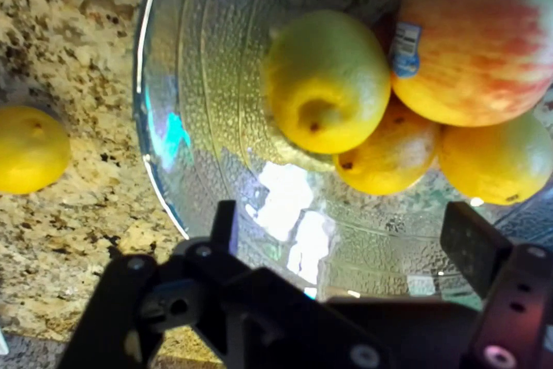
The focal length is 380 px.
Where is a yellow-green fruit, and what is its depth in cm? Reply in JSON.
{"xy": [14, 149], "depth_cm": 22.6}
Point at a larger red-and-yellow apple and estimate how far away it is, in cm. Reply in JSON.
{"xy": [481, 44], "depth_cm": 15.2}
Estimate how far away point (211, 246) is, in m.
0.117
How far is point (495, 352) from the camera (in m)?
0.070
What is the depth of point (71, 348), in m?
0.078
